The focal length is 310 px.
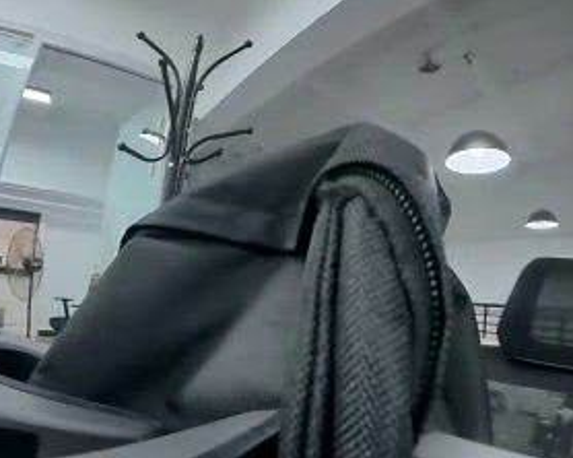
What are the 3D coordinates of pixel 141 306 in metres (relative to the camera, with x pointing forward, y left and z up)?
(0.132, 0.066, -0.034)

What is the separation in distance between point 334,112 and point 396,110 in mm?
726

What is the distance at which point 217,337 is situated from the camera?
129 millimetres

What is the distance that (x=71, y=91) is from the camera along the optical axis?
3274mm

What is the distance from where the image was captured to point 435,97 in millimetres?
3048

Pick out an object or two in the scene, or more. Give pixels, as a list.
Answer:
- bag (236, 252)

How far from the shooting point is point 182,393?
0.124 metres

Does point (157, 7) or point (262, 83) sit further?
point (157, 7)

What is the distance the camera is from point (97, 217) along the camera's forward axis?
148.92 inches

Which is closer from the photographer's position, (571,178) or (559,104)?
(559,104)

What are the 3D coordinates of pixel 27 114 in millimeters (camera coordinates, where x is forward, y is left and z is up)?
(3136, 3135, 1434)

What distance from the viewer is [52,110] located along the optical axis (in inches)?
130.28

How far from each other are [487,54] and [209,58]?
241.4 cm

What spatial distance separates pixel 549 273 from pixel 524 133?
4.000 m

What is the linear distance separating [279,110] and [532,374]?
150.57 inches

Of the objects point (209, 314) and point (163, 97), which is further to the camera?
point (163, 97)

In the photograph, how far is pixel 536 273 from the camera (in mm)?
363

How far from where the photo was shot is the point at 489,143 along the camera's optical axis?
6.621 feet
